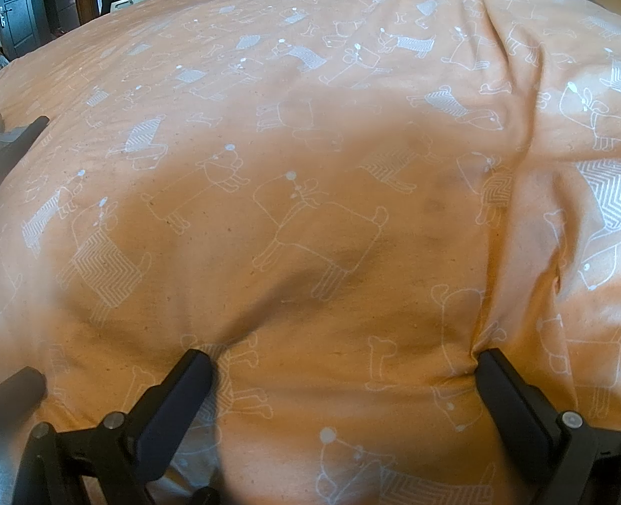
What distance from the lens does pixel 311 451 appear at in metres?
0.103

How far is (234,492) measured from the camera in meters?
0.087

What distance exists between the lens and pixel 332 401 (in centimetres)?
11.3

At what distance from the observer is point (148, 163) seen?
0.192m

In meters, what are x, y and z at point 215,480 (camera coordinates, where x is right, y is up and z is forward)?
(-0.039, -0.085, 0.091)

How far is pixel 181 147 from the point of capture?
0.632 ft

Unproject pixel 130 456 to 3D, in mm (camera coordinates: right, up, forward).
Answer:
(-44, -46, 52)

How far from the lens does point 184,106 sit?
8.59 inches

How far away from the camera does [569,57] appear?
0.153 meters

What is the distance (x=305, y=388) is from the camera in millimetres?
116

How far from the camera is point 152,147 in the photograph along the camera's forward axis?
0.200 m
